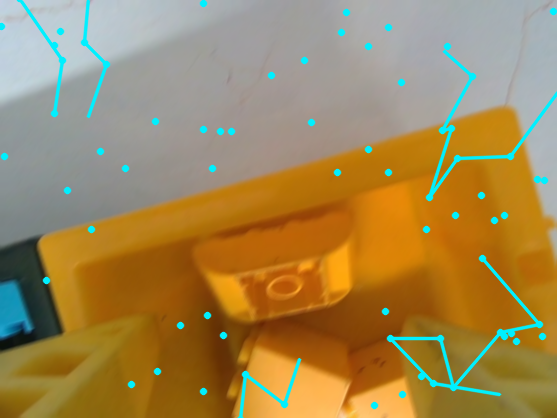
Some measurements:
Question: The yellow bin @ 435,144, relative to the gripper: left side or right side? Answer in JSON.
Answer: {"estimate": "right"}

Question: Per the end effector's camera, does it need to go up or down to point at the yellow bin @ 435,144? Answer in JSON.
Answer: {"estimate": "up"}

